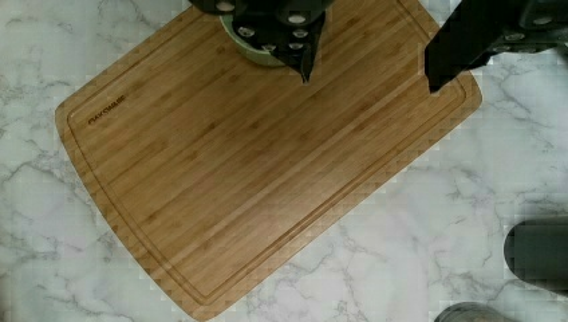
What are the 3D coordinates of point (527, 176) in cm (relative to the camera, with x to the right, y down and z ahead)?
(26.7, 2.2, 46.8)

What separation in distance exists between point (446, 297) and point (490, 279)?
0.053 m

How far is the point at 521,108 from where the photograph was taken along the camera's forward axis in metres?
0.478

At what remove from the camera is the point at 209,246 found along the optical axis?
447mm

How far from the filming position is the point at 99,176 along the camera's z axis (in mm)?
463

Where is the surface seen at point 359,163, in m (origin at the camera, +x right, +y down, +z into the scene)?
(0.078, 0.007, 0.463)

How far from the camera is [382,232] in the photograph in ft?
1.514

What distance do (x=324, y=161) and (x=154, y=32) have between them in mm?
253

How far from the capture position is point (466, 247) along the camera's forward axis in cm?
46.0

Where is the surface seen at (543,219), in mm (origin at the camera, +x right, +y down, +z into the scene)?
(279, 69, 457)

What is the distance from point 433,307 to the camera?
1.483 ft

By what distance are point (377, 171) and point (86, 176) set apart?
0.326 metres

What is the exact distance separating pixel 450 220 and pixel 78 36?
482 mm

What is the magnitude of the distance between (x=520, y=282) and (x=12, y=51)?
25.23 inches

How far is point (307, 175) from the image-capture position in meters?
0.460

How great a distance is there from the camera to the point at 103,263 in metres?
0.461

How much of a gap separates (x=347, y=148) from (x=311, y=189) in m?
0.062

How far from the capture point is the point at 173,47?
486 millimetres

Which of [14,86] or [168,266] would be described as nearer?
[168,266]
